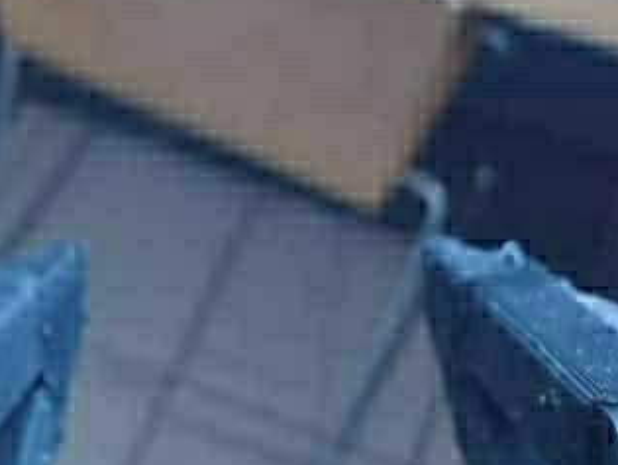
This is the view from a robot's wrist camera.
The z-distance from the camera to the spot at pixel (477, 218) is 1.494 meters.
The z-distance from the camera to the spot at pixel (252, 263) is 1.440 meters.
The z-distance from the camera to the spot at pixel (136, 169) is 1.477 meters.
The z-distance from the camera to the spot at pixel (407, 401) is 1.382 meters.
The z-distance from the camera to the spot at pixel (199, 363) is 1.378 meters.
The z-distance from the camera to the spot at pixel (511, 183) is 1.511 meters.
